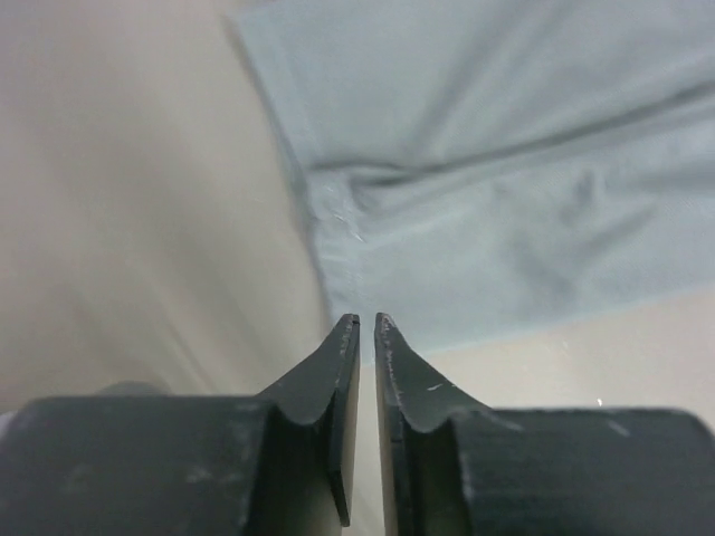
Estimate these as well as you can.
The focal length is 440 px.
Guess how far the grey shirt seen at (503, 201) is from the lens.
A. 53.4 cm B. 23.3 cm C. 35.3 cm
B
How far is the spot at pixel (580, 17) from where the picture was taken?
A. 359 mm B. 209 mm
B
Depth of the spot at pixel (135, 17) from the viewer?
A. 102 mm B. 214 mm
B
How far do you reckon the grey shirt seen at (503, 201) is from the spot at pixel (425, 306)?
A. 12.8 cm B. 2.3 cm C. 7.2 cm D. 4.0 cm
C
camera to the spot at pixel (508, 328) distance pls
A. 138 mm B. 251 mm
B
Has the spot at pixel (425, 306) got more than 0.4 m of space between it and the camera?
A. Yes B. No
B
